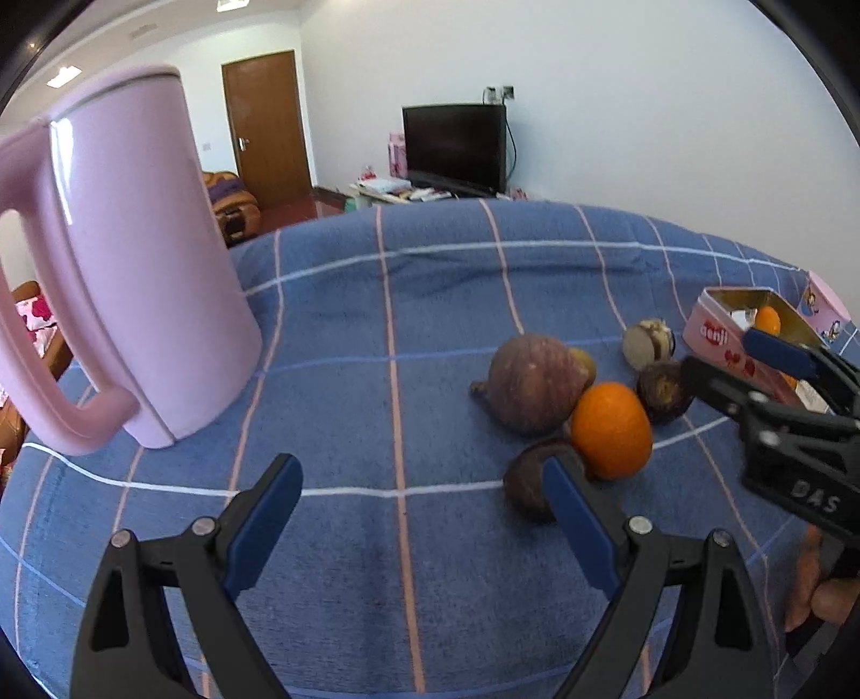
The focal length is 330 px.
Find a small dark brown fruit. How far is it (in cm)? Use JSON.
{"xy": [661, 391], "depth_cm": 15.4}
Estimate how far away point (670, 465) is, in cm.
13.7
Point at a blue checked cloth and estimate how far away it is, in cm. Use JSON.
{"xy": [404, 581], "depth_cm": 11.1}
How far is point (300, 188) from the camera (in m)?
3.514
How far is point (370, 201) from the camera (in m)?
1.947
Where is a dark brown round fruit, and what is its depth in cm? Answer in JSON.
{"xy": [532, 386], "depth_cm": 13.8}
